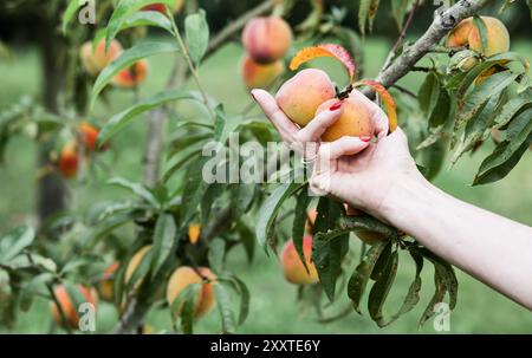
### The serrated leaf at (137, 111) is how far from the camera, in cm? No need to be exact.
141 centimeters

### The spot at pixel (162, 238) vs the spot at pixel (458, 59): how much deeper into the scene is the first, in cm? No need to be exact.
28 centimeters

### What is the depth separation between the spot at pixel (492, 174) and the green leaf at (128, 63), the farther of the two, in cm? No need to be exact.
19 centimeters

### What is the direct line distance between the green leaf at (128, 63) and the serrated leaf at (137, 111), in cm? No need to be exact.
5 centimeters

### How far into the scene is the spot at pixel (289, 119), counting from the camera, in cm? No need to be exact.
121 centimeters

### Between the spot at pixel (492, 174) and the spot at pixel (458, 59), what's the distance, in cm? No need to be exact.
11 centimeters

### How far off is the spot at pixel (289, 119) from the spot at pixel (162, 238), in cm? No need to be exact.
34 centimeters

